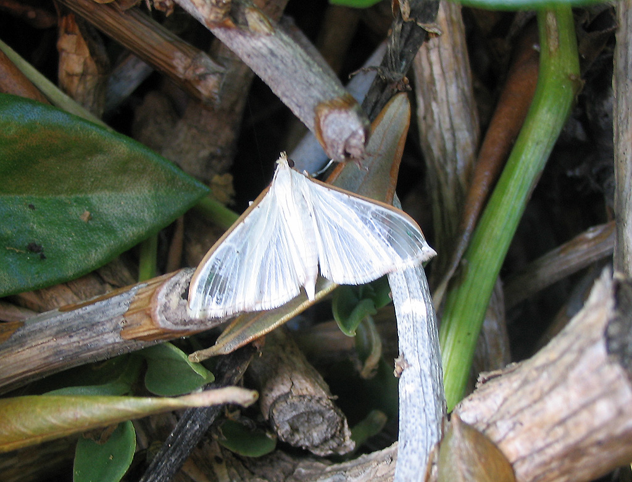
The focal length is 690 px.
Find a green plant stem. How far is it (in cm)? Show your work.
Location: (508, 197)
Edges: (449, 409), (569, 8)
Size in the image = sqrt((569 - 449)**2 + (409 - 8)**2) = 419 px
Actual size ~ 5.1 cm
Distance = focal length * actual size / size in the image = 690 * 5.1 / 419 = 8.4 cm
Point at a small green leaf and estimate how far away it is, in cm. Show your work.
Location: (113, 382)
Edges: (46, 394), (139, 368)
Size in the image = sqrt((139 - 46)**2 + (394 - 368)**2) = 97 px
Actual size ~ 1.1 cm
Distance = focal length * actual size / size in the image = 690 * 1.1 / 97 = 7.8 cm
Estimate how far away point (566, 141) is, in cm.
9.6
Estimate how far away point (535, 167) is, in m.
0.08
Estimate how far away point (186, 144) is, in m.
0.09
